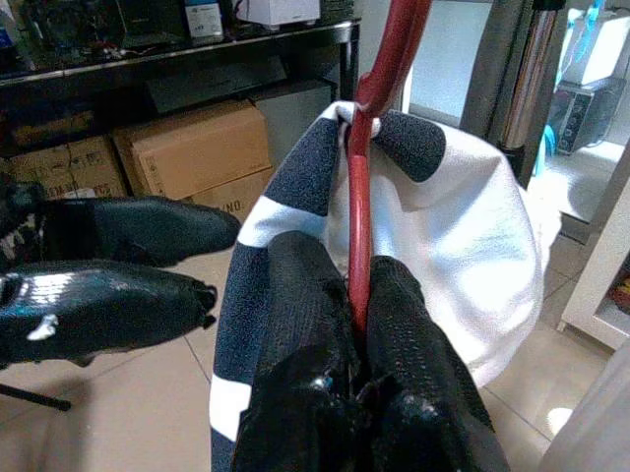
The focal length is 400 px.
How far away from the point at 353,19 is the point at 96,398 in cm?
129.9

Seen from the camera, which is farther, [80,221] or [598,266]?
[598,266]

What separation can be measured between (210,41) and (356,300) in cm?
123.0

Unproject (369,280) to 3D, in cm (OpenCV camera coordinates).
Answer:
(1.0, 0.9, 7.6)

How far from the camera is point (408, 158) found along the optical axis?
119mm

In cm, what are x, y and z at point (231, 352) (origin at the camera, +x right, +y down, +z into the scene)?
(-2.6, 3.7, 11.9)

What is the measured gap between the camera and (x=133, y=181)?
4.404 ft

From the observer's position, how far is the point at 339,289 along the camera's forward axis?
0.074 metres

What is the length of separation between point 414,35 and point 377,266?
1.71 inches

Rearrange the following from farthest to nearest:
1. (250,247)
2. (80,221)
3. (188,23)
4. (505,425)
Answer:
(188,23)
(505,425)
(80,221)
(250,247)

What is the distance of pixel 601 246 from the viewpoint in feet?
2.879

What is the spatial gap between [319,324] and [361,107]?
1.76 inches

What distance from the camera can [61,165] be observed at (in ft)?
4.102

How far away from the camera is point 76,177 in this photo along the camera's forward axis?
1.286 metres

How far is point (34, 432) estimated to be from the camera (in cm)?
91.8

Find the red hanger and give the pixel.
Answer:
(363, 197)

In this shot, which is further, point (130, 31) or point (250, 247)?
point (130, 31)

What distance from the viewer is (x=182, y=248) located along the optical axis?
0.612 feet
